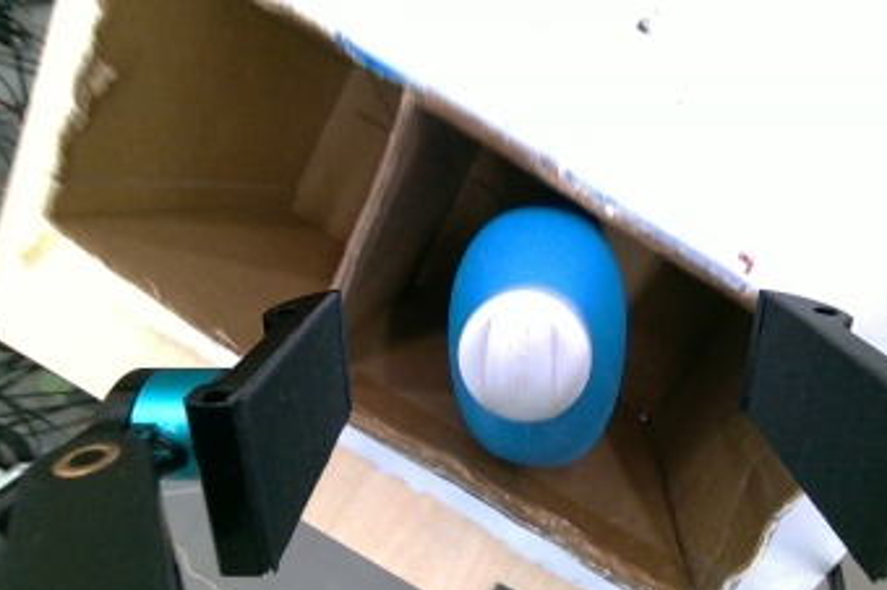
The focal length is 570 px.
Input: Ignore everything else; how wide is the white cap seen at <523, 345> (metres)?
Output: 0.032 m
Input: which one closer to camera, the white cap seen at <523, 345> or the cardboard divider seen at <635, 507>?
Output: the white cap
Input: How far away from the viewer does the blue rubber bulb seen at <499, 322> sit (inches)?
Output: 5.2 in
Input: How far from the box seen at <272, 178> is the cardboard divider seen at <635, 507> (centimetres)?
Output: 24.2 cm
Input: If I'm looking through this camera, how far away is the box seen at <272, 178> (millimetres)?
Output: 302 mm
